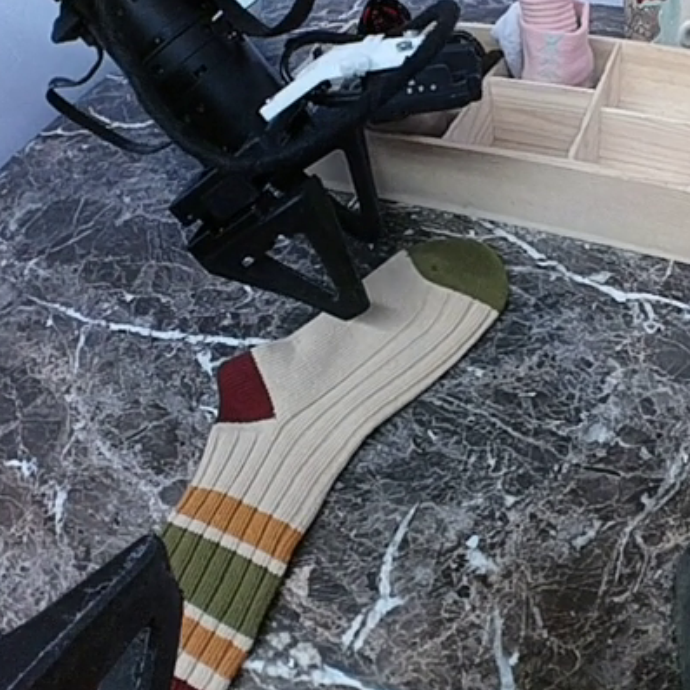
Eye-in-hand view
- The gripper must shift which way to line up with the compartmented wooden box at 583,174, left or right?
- Right, that's it.
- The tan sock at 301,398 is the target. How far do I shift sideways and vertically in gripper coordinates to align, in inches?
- It's 2.6in left and 3.6in down in the gripper's frame.
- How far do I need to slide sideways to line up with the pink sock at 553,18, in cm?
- Looks like 7.5cm right.
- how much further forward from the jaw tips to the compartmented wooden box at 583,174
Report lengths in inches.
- That'd be 9.4in.
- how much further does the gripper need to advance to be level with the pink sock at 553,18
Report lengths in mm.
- Around 315mm forward.
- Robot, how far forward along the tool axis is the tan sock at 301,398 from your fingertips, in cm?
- About 17.3cm, forward only.
